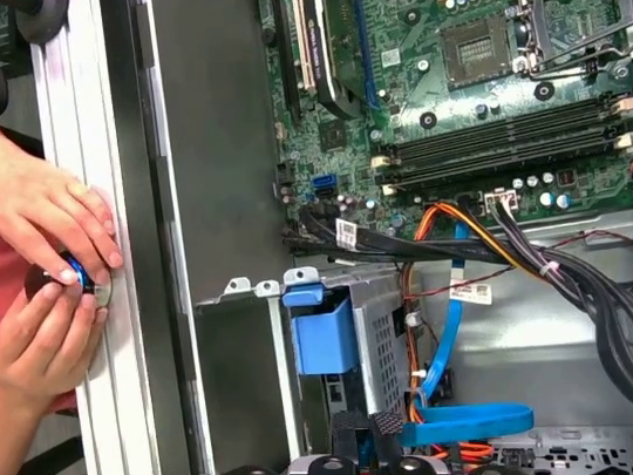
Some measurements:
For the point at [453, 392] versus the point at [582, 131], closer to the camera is the point at [582, 131].
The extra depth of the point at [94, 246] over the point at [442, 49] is 13.7 cm.
